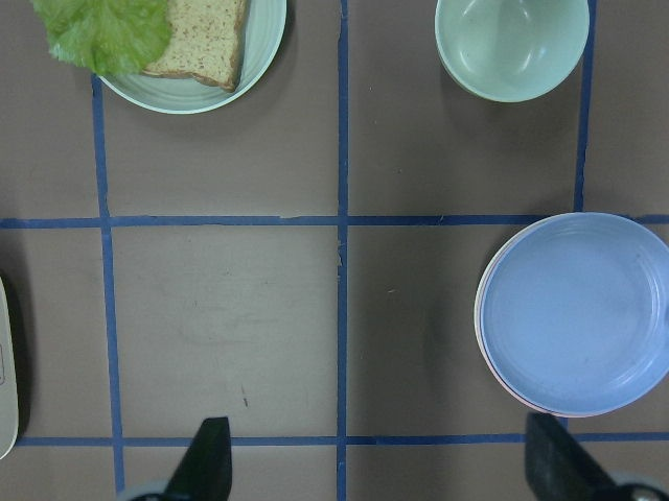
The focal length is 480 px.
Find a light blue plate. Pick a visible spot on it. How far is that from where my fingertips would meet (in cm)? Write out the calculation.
Where the fingertips would meet: pixel (374, 426), depth ≈ 16.0 cm
Light blue plate: pixel (572, 307), depth ≈ 50.2 cm
Ahead = object depth - fingertip depth = 50.2 - 16.0 = 34.2 cm
Right of the fingertips ≈ 23.1 cm
Down from the fingertips ≈ 0.0 cm
Straight-line distance = √(ahead² + right² + down²) = √(34.2² + 23.1² + 0.0²) = 41.3 cm
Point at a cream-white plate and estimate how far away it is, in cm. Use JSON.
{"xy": [180, 96], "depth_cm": 46.9}
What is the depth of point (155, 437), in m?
0.522
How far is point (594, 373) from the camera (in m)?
0.503
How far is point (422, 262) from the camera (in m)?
0.504
